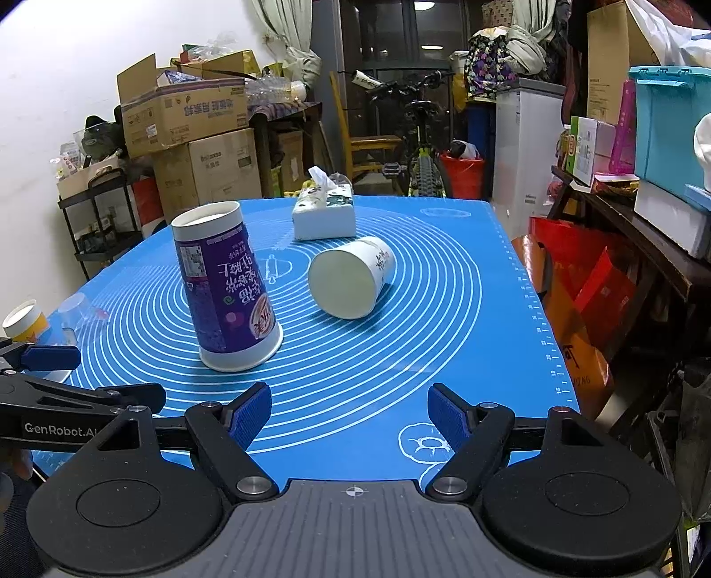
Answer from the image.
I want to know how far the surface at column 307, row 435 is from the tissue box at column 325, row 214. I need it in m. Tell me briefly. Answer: Best guess: 0.334 m.
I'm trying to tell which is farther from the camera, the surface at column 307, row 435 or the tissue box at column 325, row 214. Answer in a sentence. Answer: The tissue box at column 325, row 214 is deeper.
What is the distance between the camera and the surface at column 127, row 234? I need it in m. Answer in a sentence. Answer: I'd estimate 1.113 m.
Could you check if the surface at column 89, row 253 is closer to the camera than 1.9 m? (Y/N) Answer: Y
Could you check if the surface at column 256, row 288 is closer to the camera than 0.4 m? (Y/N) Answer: Y
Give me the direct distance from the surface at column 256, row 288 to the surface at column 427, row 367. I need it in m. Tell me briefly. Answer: Best guess: 0.148 m.
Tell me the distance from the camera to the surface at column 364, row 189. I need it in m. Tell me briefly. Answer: Maybe 2.338 m.
